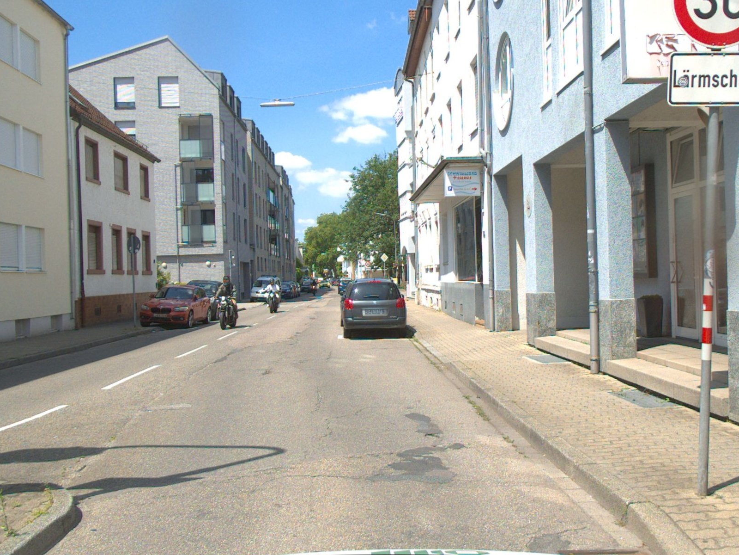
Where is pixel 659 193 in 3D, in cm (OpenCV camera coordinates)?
(492, -135, 1250)

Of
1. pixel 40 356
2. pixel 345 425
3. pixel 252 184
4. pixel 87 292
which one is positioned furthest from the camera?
pixel 252 184

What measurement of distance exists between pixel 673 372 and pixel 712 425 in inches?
85.3

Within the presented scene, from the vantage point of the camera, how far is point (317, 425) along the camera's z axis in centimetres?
793

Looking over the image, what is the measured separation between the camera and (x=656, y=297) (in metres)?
12.1

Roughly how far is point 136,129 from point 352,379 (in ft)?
147

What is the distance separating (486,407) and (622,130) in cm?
412

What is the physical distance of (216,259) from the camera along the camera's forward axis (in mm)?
52370

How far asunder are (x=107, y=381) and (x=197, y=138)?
44289 millimetres

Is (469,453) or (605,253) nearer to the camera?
(469,453)

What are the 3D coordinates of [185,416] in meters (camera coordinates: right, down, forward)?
(-2.08, 1.51, 8.54)

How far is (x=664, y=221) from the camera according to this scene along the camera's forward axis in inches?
479

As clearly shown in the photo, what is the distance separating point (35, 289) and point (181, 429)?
657 inches

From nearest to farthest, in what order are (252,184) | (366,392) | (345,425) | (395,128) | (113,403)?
(345,425)
(113,403)
(366,392)
(395,128)
(252,184)

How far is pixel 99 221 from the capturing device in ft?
91.1

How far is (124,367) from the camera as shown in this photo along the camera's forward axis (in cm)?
1442

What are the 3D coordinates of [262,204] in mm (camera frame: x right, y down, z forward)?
(-11051, -7192, 77529)

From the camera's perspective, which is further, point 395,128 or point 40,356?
point 395,128

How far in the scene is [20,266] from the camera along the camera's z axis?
71.1 ft

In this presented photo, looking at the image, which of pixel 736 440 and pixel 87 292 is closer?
pixel 736 440

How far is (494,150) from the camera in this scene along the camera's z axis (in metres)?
17.9

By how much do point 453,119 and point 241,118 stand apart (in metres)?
43.9

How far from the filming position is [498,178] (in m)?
18.0
